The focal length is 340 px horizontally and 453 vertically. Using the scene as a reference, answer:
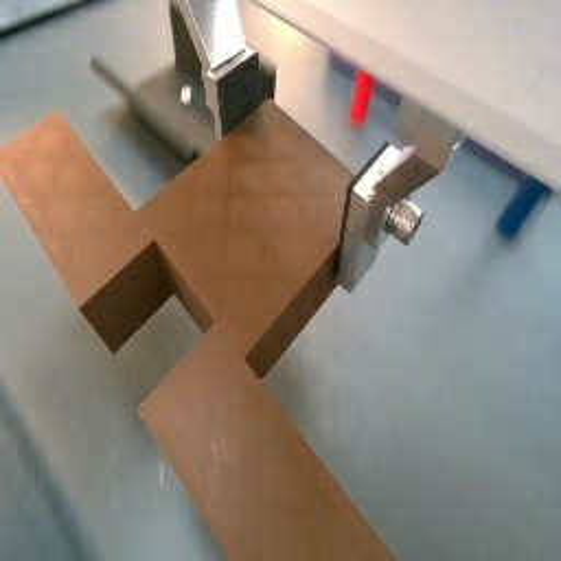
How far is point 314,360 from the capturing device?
0.671 ft

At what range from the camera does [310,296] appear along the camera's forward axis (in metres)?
0.13

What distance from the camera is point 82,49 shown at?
1.119 ft

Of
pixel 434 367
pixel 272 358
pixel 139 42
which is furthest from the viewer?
pixel 139 42

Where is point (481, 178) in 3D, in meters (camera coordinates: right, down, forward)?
(0.177, -0.065, 0.291)

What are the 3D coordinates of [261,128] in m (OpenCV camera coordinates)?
(-0.006, -0.051, 0.152)

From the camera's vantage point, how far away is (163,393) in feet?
0.34

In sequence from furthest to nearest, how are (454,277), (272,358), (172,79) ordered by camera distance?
(172,79) > (454,277) > (272,358)

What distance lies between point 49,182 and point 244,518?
0.396 ft

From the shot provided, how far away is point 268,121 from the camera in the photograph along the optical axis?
15.3cm

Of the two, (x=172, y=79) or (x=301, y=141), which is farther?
(x=172, y=79)

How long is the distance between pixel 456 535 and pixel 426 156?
149 mm

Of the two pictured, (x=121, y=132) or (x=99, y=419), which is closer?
(x=99, y=419)

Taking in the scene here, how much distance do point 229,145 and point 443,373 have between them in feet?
0.53

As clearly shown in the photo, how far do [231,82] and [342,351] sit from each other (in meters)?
0.13

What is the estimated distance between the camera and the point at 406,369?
0.20 meters

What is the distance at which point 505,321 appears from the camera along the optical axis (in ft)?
0.74

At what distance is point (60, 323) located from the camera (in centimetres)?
20.4

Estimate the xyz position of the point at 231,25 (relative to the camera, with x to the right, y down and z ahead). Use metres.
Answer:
(-0.018, -0.080, 0.142)

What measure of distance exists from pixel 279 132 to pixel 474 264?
177mm

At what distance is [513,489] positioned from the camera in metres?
0.18

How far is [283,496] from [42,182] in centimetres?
12.7

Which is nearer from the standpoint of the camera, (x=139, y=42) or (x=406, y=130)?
(x=406, y=130)
